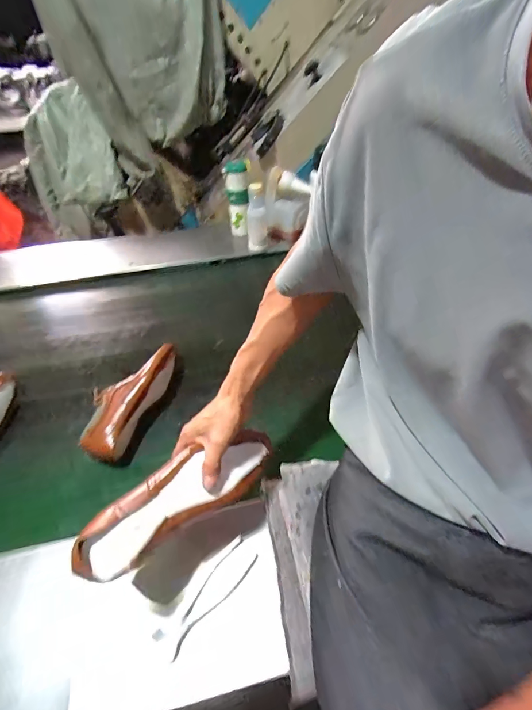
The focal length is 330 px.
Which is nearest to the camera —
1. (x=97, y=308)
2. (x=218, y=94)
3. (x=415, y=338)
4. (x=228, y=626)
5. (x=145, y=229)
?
(x=415, y=338)

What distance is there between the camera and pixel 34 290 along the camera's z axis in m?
0.986

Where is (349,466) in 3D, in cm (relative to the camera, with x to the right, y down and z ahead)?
(10.4, 13.9, 41.7)

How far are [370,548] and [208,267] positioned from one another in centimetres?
90.2

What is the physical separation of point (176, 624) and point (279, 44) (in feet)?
5.414

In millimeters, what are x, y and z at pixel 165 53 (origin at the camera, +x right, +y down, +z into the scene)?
(-314, -938, 1043)

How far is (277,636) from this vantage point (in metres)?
0.458

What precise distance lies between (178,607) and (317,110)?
138.1 centimetres

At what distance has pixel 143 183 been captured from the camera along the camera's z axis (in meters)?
1.263

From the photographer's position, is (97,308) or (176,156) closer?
(97,308)

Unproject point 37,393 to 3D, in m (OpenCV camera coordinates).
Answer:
(-0.511, 0.087, 0.748)

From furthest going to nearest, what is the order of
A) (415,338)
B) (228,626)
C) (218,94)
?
1. (218,94)
2. (228,626)
3. (415,338)

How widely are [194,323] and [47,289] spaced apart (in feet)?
1.454

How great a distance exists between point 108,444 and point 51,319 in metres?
0.514

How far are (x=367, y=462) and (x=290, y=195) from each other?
91.0cm

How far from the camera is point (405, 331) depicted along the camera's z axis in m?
0.283

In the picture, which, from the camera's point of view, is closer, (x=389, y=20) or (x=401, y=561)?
(x=401, y=561)

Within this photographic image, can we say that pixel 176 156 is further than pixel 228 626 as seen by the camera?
Yes

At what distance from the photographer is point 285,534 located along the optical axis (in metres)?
0.519

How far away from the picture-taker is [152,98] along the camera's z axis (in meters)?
1.088

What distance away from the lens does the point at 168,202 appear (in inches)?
56.30

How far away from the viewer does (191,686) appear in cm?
42.2

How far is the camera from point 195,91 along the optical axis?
121.8cm
